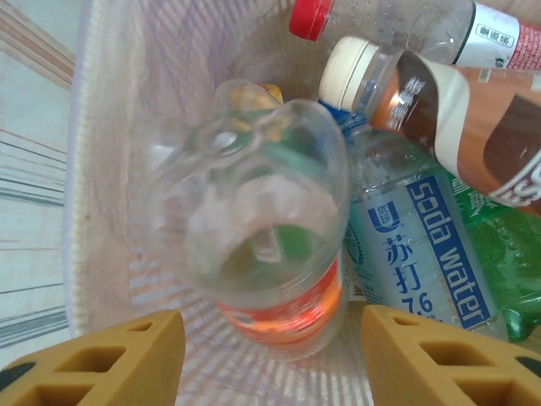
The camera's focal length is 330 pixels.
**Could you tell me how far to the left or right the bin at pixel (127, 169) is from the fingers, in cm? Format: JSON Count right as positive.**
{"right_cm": -5.0}

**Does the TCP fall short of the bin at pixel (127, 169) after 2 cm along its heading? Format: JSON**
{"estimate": true}

